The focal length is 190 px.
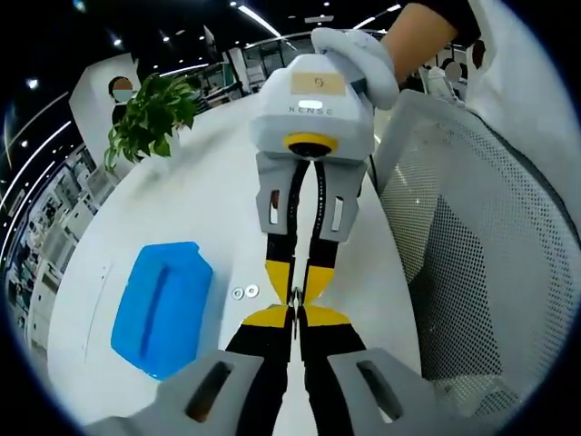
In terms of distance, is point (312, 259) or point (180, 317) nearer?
point (312, 259)

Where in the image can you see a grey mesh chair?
[471, 227]

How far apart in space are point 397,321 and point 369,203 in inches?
6.69

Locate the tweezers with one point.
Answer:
[295, 308]

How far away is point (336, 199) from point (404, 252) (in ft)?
0.52

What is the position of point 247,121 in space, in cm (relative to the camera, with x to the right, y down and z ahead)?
(-20.2, -41.7, 72.9)

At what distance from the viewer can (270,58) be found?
12.972 feet

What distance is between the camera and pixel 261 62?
409.0 cm

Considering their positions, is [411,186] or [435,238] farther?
[411,186]

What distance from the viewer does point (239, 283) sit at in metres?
0.22

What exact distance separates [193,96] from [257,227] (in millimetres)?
549

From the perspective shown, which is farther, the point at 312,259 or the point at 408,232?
the point at 408,232

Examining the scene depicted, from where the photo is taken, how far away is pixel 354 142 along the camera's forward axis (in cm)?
8.8

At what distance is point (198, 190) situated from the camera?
0.40 meters

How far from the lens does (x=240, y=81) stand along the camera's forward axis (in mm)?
1503

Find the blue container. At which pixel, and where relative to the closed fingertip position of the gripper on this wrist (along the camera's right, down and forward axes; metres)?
[161, 306], offset (-0.196, 0.068, 0.090)

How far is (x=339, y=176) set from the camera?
0.451 ft

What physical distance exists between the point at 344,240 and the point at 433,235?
13.8cm

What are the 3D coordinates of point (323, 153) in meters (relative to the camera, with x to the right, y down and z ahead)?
(0.016, -0.035, 0.097)

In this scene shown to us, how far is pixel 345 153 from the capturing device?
103 mm
